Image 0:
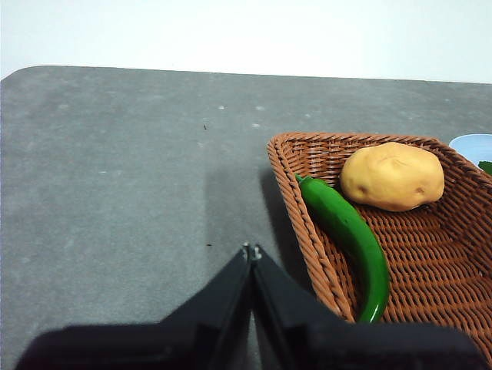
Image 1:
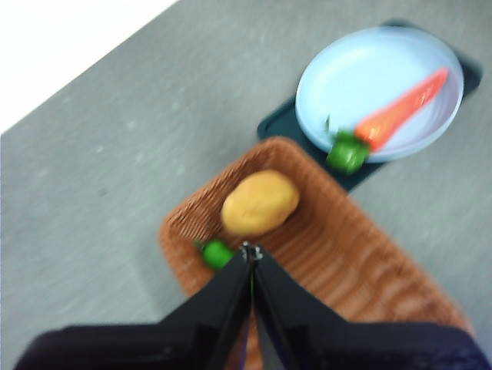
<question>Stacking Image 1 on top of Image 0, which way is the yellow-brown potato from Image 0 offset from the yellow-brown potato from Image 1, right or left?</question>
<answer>right</answer>
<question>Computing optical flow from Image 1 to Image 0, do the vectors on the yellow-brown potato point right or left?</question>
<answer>right</answer>
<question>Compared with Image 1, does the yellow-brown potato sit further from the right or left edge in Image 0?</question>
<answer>left</answer>
